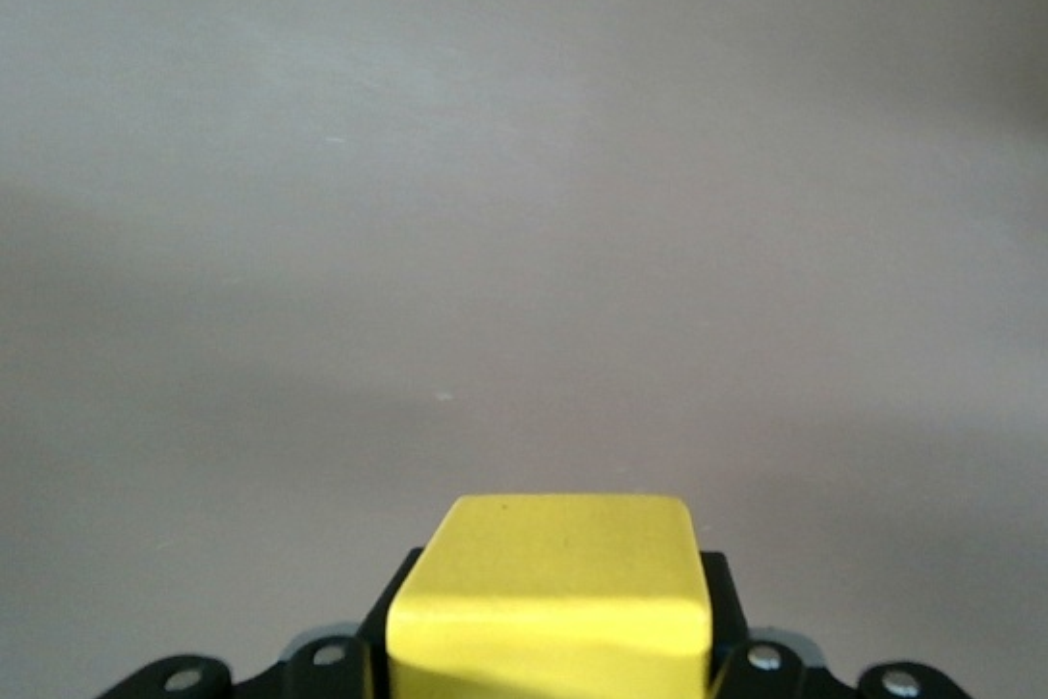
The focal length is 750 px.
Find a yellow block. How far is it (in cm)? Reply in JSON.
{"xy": [550, 621], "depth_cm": 11.5}
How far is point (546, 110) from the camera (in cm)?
36.9
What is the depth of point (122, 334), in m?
0.41
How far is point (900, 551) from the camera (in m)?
0.38
